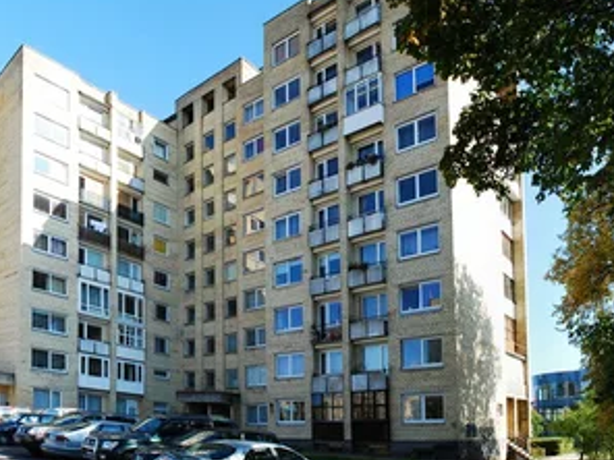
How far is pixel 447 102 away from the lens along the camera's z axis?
3736 cm

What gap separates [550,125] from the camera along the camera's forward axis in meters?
13.9

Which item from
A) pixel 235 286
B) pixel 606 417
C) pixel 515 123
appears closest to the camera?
pixel 515 123

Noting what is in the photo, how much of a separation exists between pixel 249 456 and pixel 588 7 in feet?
39.2

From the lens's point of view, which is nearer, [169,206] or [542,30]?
[542,30]

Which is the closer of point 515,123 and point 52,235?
point 515,123

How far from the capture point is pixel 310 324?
4308 cm

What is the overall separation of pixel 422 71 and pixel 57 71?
26204 millimetres

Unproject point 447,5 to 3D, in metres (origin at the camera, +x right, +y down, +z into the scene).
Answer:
(2.33, -3.75, 13.46)

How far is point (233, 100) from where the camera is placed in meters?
57.7

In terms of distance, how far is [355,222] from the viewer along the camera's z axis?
135 feet

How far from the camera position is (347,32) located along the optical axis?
142ft

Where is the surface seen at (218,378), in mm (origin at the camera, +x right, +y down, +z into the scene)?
(-5444, 9241, 52794)

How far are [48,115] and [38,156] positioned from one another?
9.50ft

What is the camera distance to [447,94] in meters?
37.5

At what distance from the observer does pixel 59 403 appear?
49.6 metres

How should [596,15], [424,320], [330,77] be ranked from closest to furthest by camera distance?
[596,15] < [424,320] < [330,77]

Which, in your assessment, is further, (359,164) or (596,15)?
(359,164)

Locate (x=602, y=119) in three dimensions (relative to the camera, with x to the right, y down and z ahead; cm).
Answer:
(449, -168, 1216)

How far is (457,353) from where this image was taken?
36.0 metres

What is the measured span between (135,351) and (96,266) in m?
6.27

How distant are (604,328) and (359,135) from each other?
65.6ft

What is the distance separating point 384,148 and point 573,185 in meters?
26.7
